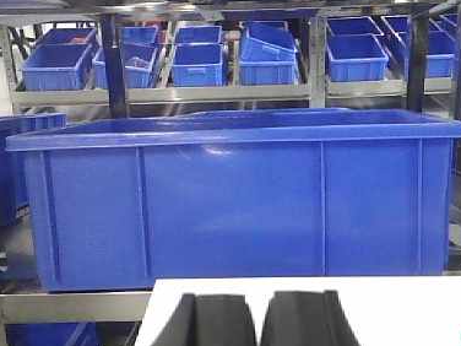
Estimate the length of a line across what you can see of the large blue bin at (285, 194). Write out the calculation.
Real size ≈ 43.9 cm
Edges: (31, 207), (450, 187)
Apparent size = sqrt((450 - 31)^2 + (207 - 187)^2) = 419 px
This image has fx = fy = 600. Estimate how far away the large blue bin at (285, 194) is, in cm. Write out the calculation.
Depth = focal length * real size / apparent size = 600 * 43.9 / 419 = 62.9 cm
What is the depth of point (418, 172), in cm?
60.6
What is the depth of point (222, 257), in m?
0.634
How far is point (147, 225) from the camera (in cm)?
62.8
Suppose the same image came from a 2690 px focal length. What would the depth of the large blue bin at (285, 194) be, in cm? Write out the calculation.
Depth = focal length * real size / apparent size = 2690 * 43.9 / 419 = 281.8 cm
